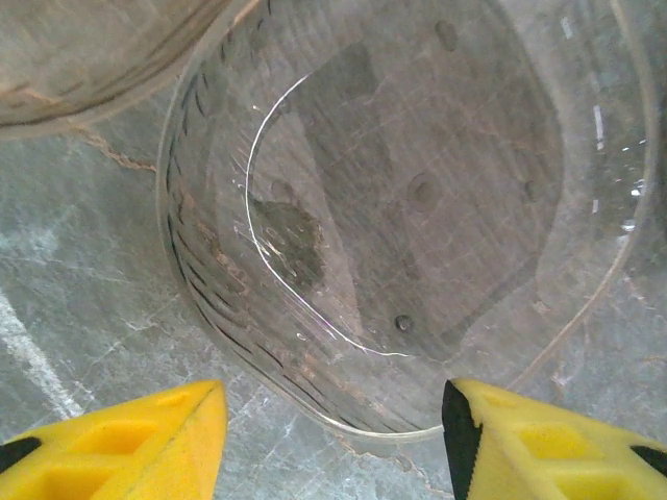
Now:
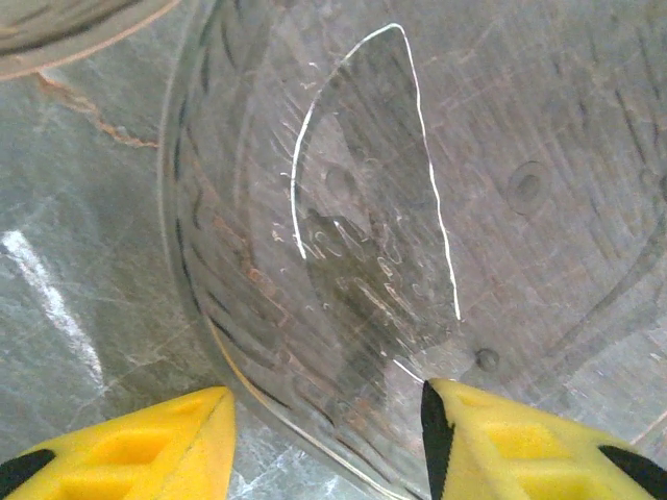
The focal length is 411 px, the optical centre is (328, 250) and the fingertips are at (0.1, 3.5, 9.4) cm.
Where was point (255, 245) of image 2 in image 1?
[222, 237]
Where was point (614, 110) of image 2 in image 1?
[482, 135]
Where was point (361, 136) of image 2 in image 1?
[294, 158]
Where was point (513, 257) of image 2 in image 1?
[418, 245]
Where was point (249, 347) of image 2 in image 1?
[221, 312]
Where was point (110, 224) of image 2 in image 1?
[116, 224]
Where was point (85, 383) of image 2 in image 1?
[96, 344]
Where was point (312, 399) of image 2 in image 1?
[272, 352]
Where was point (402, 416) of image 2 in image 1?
[342, 369]
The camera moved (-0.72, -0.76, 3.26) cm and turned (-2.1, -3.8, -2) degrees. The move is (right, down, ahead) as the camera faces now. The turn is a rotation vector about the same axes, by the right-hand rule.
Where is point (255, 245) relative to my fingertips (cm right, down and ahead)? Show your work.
Match in image 1: (222, 237)
Lens distortion: small
Corrected for the turn = (222, 237) rotated by (2.1, 3.8, 2) degrees = (251, 219)
Shift in y = 219 - 245 = -26 px
Pixels from centre = 219 - 250 = -31 px
Depth = (focal length × move down - pixels from centre × move ahead) / shift = (411 × (-0.76) - (-31) × 3.26) / (-26) = (-312.36 - (-101.06)) / (-26) = -211.3 / (-26) = 8.1 cm
Right of the camera = (x - centre x) × depth / focal length = (255 - 328) × 8.1 / 411 = -1.4 cm
Down from the camera = (y - centre y) × depth / focal length = (245 - 250) × 8.1 / 411 = -0.1 cm
Offset = (right, down, depth) - fingertips = (-1.4, -0.1, 8.1) - (0.1, 3.5, 9.4) = (-1.5, -3.6, -1.3) cm
Between the fingers? no
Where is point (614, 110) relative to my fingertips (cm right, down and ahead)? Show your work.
Match in image 1: (482, 135)
Lens distortion: small
Corrected for the turn = (482, 135) rotated by (2.1, 3.8, 2) degrees = (520, 121)
Shift in x = 520 - 614 = -94 px
Pixels from centre = 520 - 328 = 192 px
Depth = (focal length × move right - pixels from centre × move ahead) / shift = (411 × (-0.72) - 192 × 3.26) / (-94) = (-295.92 - 625.92) / (-94) = -921.84 / (-94) = 9.8 cm
Right of the camera = (x - centre x) × depth / focal length = (614 - 328) × 9.8 / 411 = 6.8 cm
Down from the camera = (y - centre y) × depth / focal length = (110 - 250) × 9.8 / 411 = -3.3 cm
Offset = (right, down, depth) - fingertips = (6.8, -3.3, 9.8) - (0.1, 3.5, 9.4) = (6.7, -6.8, 0.4) cm
Between the fingers? no
